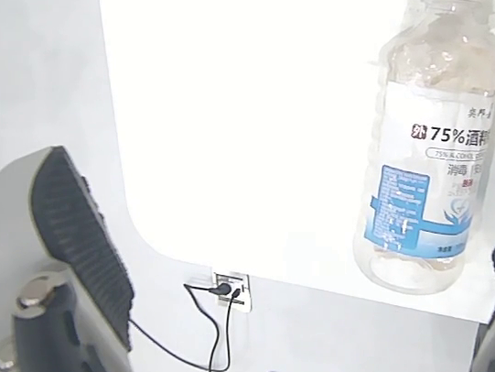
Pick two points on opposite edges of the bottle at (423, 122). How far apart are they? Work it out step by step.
Physical size: about 5.9 cm
Endpoints: (377, 113), (490, 136)
Apparent size = sqrt((490 - 377)^2 + (136 - 113)^2) = 115 px
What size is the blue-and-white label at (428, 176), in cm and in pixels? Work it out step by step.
Physical size: about 8.7 cm
Endpoints: (416, 257), (441, 93)
Apparent size = sqrt((441 - 416)^2 + (257 - 93)^2) = 166 px
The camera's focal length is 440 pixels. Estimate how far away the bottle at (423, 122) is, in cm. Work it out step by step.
Depth = focal length * physical size / apparent size = 440 * 5.9 / 115 = 22.6 cm
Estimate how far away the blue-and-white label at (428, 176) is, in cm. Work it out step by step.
Depth = focal length * physical size / apparent size = 440 * 8.7 / 166 = 23.1 cm
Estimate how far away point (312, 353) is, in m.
1.095
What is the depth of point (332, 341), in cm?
106.6
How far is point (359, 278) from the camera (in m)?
0.326
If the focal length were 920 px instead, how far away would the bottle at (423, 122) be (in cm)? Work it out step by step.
Depth = focal length * physical size / apparent size = 920 * 5.9 / 115 = 47.2 cm
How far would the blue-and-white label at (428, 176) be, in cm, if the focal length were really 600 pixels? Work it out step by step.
Depth = focal length * physical size / apparent size = 600 * 8.7 / 166 = 31.4 cm
